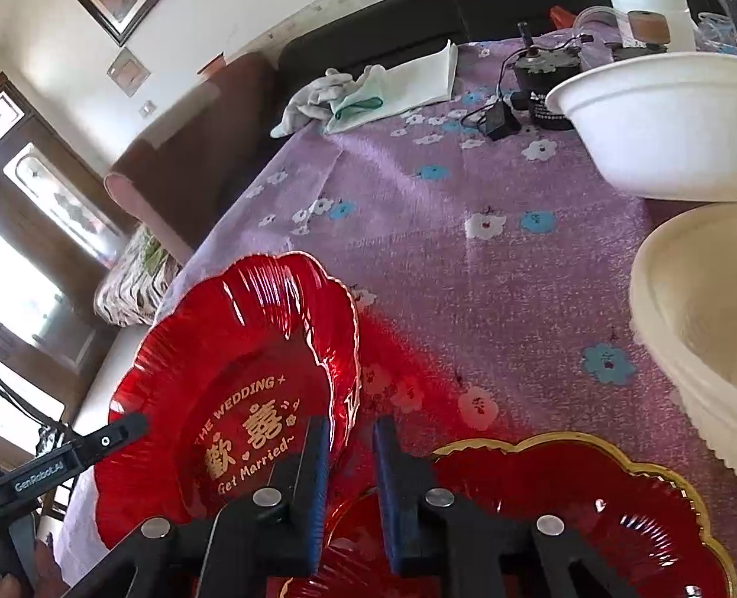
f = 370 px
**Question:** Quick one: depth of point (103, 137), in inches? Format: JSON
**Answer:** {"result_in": 85.6}

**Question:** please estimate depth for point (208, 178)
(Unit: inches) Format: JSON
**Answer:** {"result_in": 49.6}

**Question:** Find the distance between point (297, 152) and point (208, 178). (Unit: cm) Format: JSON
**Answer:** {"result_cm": 100.9}

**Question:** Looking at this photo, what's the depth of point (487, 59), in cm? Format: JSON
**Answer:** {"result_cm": 38.0}

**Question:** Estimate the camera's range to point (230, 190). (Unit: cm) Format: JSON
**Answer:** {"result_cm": 129.1}

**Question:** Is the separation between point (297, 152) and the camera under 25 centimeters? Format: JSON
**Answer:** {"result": false}

